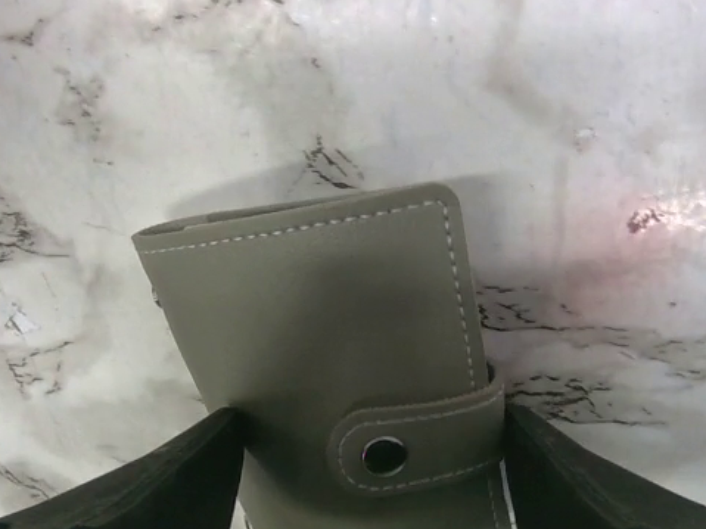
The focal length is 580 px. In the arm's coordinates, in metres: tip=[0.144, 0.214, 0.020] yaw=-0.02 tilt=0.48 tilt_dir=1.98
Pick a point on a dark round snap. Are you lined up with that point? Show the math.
Dark round snap: pixel (385, 453)
Spot straight below the gripper: (373, 421)
Gap right in the image ≈ 0.008 m
Gap up in the image ≈ 0.006 m (measured in the arm's xy plane; from this camera angle, the point appears below the landing spot)
Image right, in the arm's axes = (cos(yaw), sin(yaw)) = (cos(-0.02), sin(-0.02)) = (1.000, -0.020)
Image up, in the arm's axes = (-sin(yaw), cos(yaw)) = (0.020, 1.000)
Move = gap right * image right + gap up * image up = 0.008 * (1.000, -0.020) + 0.006 * (0.020, 1.000) = (0.008, 0.006) m
Goal = tip + move = (0.144, 0.214) + (0.008, 0.006) = (0.152, 0.220) m
Length of the move = sqrt(0.008^2 + 0.006^2) = 0.010 m
Lined up (within 0.02 m)? 0.010 < 0.02, so yes
